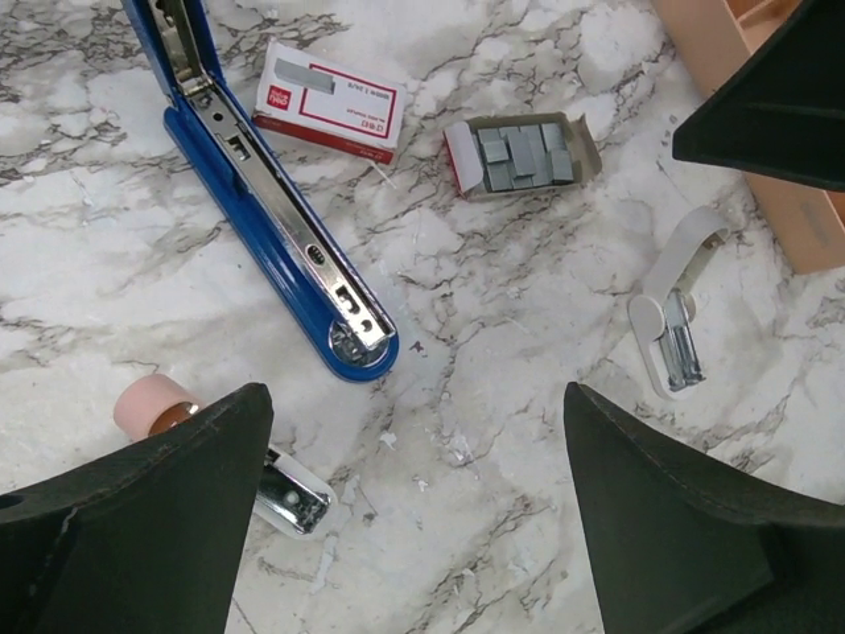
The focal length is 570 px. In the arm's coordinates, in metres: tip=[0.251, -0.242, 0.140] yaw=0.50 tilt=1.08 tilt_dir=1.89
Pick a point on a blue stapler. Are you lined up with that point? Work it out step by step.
Blue stapler: at (342, 317)
Going straight down, the gripper lands at: (337, 409)
Gap right in the image ≈ -0.003 m
Gap up in the image ≈ 0.038 m
Image right, in the arm's axes = (cos(yaw), sin(yaw)) = (cos(0.50), sin(0.50)) = (0.878, 0.479)
Image up, in the arm's axes = (-sin(yaw), cos(yaw)) = (-0.479, 0.878)
Move = gap right * image right + gap up * image up = -0.003 * (0.878, 0.479) + 0.038 * (-0.479, 0.878) = (-0.021, 0.032) m
New position = tip + move = (0.251, -0.242) + (-0.021, 0.032) = (0.230, -0.210) m
Length of the move = sqrt((-0.021)^2 + 0.032^2) = 0.038 m
Lined up (within 0.02 m)? 0.038 >= 0.02, so no
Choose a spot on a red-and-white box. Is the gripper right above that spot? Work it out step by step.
Red-and-white box: at (346, 119)
Going straight down, the gripper lands at: (337, 409)
Gap right in the image ≈ -0.004 m
Gap up in the image ≈ 0.135 m
Image right, in the arm's axes = (cos(yaw), sin(yaw)) = (cos(0.50), sin(0.50)) = (0.878, 0.479)
Image up, in the arm's axes = (-sin(yaw), cos(yaw)) = (-0.479, 0.878)
Move = gap right * image right + gap up * image up = -0.004 * (0.878, 0.479) + 0.135 * (-0.479, 0.878) = (-0.068, 0.117) m
New position = tip + move = (0.251, -0.242) + (-0.068, 0.117) = (0.183, -0.125) m
Length of the move = sqrt((-0.068)^2 + 0.117^2) = 0.135 m
Lined up (within 0.02 m)? 0.135 >= 0.02, so no
